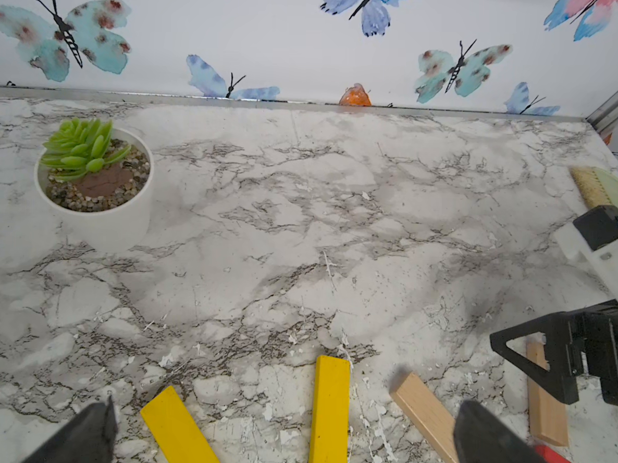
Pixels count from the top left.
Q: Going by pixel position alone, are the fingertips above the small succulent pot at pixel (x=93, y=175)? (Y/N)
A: N
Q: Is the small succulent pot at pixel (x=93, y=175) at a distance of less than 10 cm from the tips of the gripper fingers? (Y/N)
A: N
